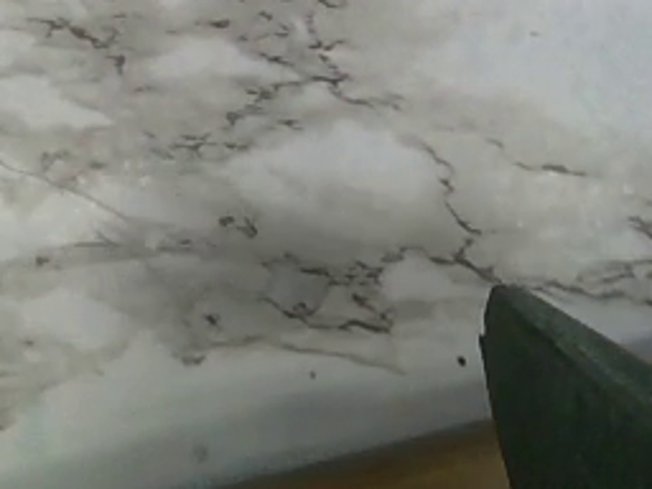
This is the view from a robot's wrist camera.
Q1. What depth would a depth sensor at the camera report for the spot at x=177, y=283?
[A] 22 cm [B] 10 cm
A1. A

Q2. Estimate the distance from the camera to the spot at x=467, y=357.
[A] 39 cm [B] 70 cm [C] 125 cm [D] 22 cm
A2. D

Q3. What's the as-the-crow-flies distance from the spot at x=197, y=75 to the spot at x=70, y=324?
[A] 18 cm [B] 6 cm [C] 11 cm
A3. B

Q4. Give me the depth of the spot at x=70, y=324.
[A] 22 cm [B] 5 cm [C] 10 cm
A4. A

